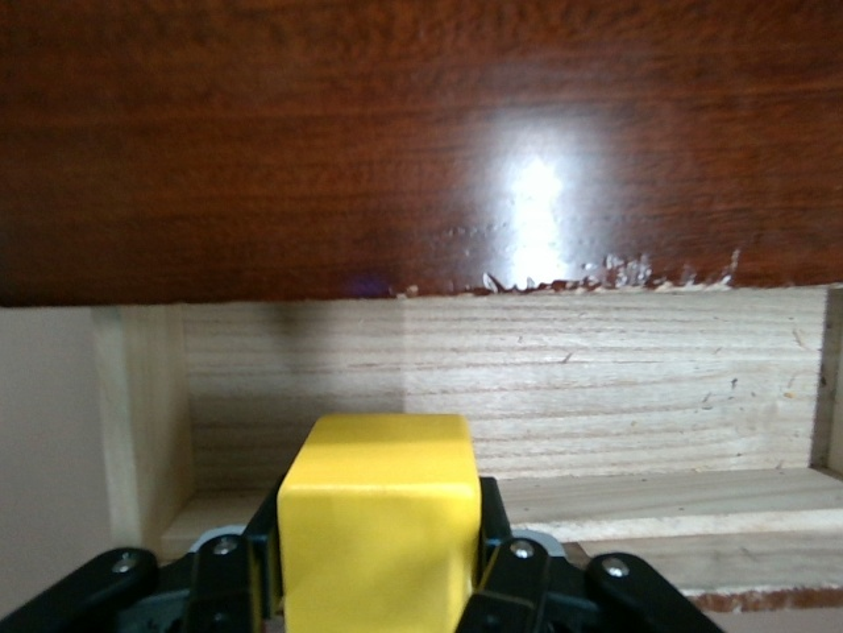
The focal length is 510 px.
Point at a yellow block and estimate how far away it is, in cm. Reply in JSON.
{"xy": [378, 495], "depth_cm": 12.3}
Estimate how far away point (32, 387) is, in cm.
23.1
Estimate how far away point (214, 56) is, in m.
0.130
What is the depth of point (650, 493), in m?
0.228
